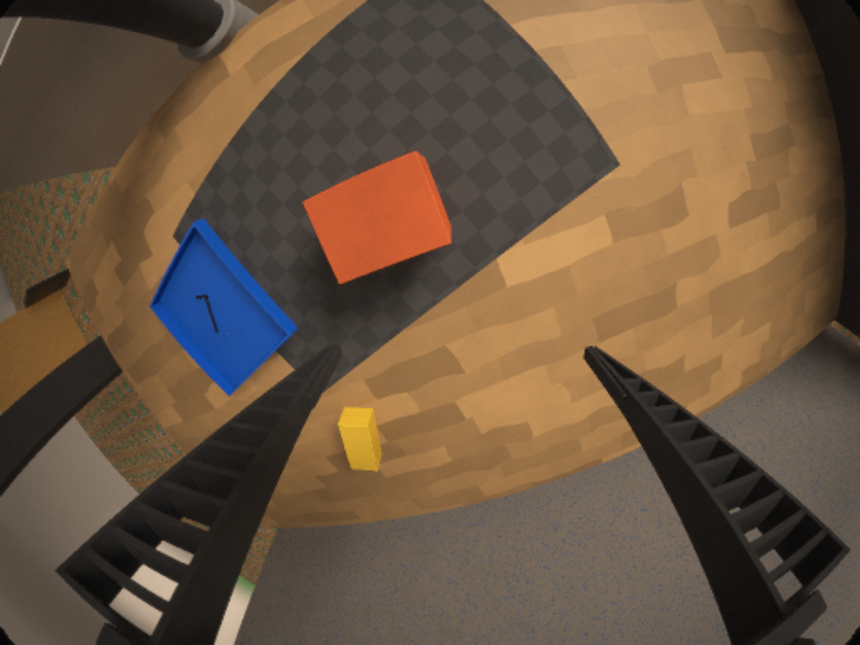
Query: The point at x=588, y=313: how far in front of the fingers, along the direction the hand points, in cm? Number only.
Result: 20.7
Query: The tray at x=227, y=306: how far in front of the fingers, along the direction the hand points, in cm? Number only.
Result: 21.4
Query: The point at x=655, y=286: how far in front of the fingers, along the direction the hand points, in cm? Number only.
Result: 20.3
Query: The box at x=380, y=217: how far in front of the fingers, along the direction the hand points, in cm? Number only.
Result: 11.9
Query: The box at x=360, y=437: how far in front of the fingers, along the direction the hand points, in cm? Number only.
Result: 18.4
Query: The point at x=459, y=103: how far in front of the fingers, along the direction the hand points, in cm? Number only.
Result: 20.2
